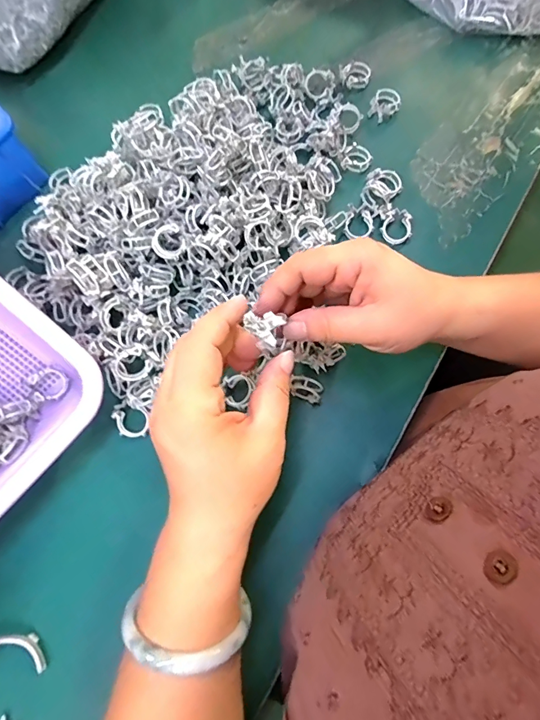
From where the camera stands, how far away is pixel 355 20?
1.297 feet

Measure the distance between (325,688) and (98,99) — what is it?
1.673 ft

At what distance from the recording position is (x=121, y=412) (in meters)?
0.33

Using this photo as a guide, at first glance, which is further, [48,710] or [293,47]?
[293,47]

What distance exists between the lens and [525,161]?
1.144ft

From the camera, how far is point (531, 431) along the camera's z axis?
0.666 feet

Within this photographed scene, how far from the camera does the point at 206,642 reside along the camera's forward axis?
0.22 meters

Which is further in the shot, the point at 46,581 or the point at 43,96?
the point at 43,96

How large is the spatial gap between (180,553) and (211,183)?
0.26 meters

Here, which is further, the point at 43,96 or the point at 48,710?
the point at 43,96

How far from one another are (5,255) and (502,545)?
44.1 cm

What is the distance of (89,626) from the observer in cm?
32.6

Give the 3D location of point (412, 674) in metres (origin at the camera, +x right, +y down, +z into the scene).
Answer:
(0.058, 0.124, 0.173)

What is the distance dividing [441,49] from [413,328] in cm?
33.9

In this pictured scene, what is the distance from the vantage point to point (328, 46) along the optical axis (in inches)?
15.59

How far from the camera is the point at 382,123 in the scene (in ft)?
1.23

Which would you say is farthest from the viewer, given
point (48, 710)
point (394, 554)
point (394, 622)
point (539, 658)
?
point (48, 710)

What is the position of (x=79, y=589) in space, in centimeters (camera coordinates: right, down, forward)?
(-14.0, 16.8, 33.4)

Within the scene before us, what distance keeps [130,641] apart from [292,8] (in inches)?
21.66

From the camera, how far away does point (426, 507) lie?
0.22 m

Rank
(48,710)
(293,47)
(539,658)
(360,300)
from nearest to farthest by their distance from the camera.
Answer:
(539,658) → (360,300) → (48,710) → (293,47)

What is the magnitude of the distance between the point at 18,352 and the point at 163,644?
0.24 meters

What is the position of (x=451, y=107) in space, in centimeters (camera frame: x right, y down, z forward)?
(17.8, -24.7, 37.0)
